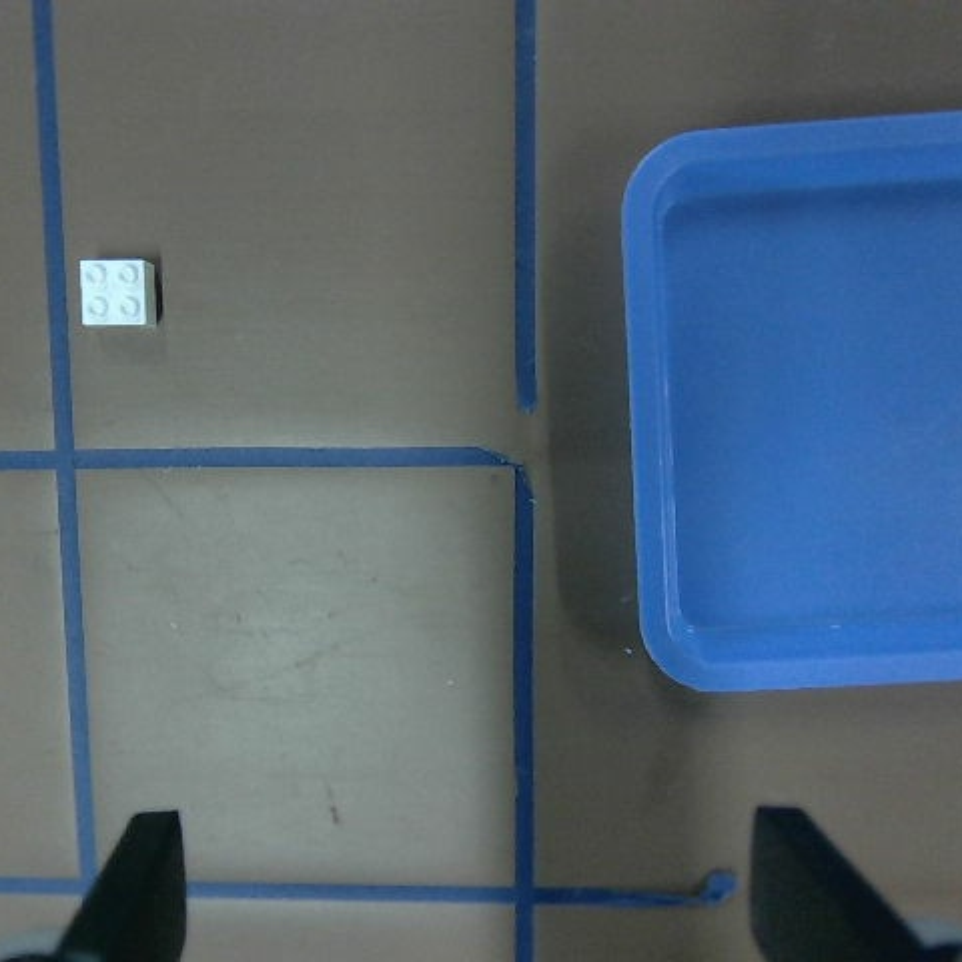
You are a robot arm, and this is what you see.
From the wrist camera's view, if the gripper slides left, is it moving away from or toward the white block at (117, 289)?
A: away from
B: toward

B: toward

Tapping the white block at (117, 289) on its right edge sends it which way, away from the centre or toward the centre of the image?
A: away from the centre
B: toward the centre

A: away from the centre

